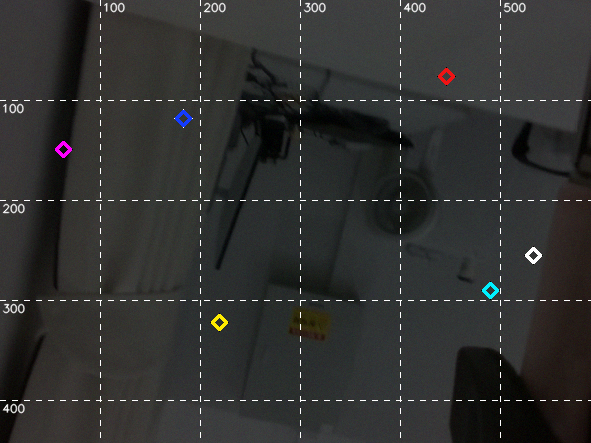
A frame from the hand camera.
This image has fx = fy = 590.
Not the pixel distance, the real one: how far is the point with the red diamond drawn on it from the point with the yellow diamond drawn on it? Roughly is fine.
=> 2.7 meters
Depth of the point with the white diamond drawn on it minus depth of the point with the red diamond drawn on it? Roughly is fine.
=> 2.4 meters
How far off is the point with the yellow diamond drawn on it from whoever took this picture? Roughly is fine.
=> 3.1 meters
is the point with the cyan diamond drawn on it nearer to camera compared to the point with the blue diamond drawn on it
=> No
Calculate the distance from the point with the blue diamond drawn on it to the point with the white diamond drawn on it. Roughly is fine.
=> 2.7 meters
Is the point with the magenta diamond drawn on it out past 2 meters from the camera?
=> No
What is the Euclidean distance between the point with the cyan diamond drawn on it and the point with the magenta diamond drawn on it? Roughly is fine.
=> 2.7 meters
